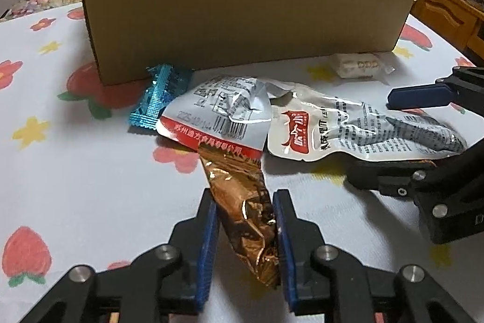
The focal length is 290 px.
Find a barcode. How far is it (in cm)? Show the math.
Position in the image: (234, 129)
Edge pixels: (214, 123), (245, 133)
Size in the image = sqrt((245 - 214)**2 + (133 - 123)**2) = 33 px
True size ~ 2.0 cm
Depth = focal length * true size / size in the image = 290 * 2.0 / 33 = 17.6 cm
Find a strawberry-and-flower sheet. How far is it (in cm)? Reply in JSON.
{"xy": [17, 168], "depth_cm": 14.1}
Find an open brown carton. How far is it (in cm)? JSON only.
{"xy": [250, 1], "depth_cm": 19.4}
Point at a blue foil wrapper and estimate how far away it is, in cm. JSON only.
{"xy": [160, 99], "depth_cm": 18.0}
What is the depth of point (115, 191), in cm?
14.4
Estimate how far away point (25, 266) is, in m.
0.101
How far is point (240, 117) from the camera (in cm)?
17.6
